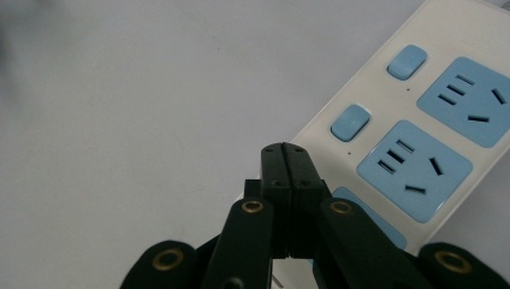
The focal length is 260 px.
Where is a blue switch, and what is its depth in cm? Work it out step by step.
Location: (350, 123)
Opposite edges: (336, 136), (363, 109)
Apparent span = √((363 − 336)² + (136 − 109)²) = 38 px
Actual span ≈ 1.9 cm
Distance from the camera = focal length × actual span ÷ apparent span = 260 × 1.9 ÷ 38 = 13.0 cm
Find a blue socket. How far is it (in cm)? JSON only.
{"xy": [415, 169], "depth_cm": 11.0}
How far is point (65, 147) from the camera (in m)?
0.200
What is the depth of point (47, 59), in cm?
24.3
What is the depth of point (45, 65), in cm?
24.1
